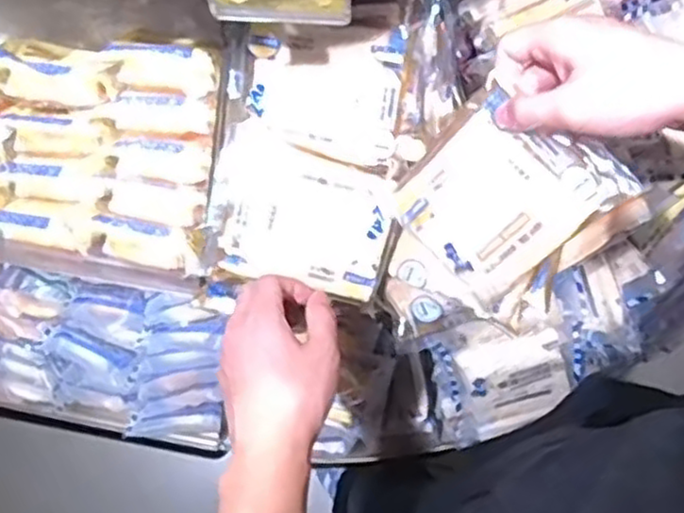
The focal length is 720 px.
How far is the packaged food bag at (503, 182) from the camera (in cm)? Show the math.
Endpoints: (599, 144), (464, 283)
True size ≈ 12.8 cm
Size in pixels = √((599 - 464)² + (283 - 144)²) = 194 px
Depth = focal length · true size / size in pixels = 720 · 12.8 / 194 = 47.5 cm
